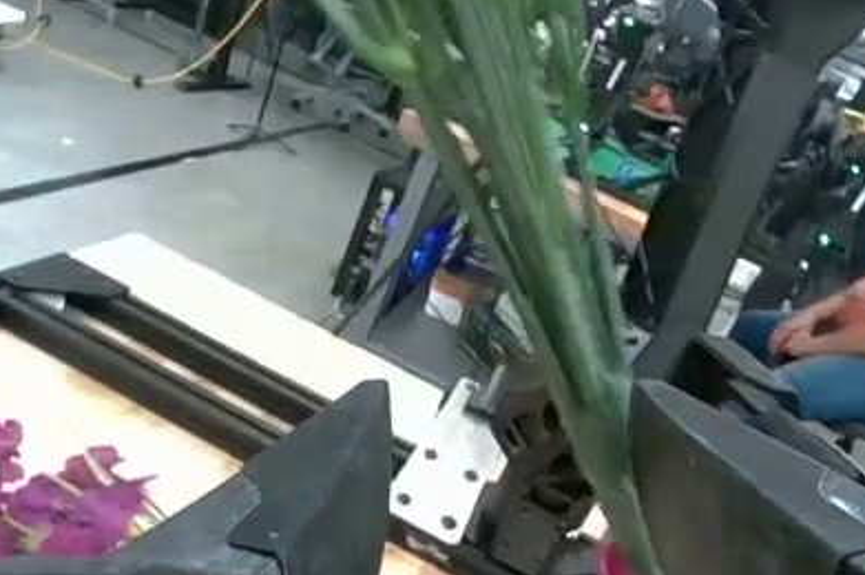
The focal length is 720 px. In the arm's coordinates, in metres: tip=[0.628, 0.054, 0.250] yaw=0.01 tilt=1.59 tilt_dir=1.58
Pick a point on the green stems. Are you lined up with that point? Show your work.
Green stems: at (560, 308)
Spot straight below the gripper: (511, 417)
Offset right in the image ≈ -0.001 m
Offset up in the image ≈ -0.003 m
Image right, in the arm's axes = (cos(yaw), sin(yaw)) = (cos(0.01), sin(0.01)) = (1.000, 0.010)
Image up, in the arm's axes = (-sin(yaw), cos(yaw)) = (-0.010, 1.000)
Move = offset right · image right + offset up · image up = -0.001 · (1.000, 0.010) + (-0.003) · (-0.010, 1.000) = (-0.001, -0.003) m
New position = tip + move = (0.628, 0.054) + (-0.001, -0.003) = (0.627, 0.051) m
Distance to move = √((-0.001)² + (-0.003)²) = 0.003 m
Lined up (within 0.02 m)? 0.003 < 0.02, so yes
